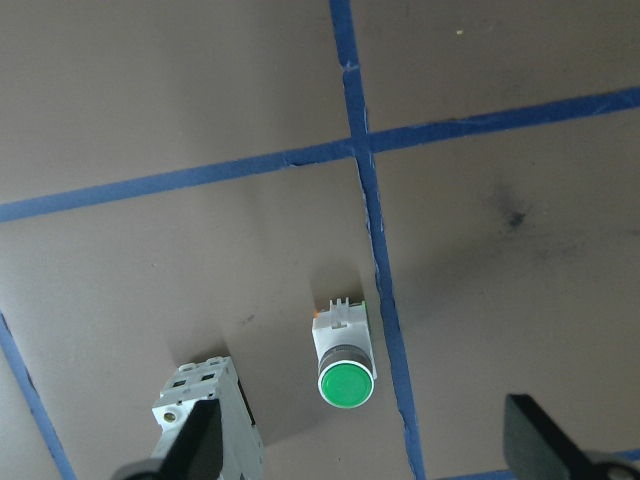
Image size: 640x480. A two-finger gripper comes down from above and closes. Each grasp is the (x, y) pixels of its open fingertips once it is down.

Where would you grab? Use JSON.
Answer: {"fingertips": [[297, 355], [392, 340]]}

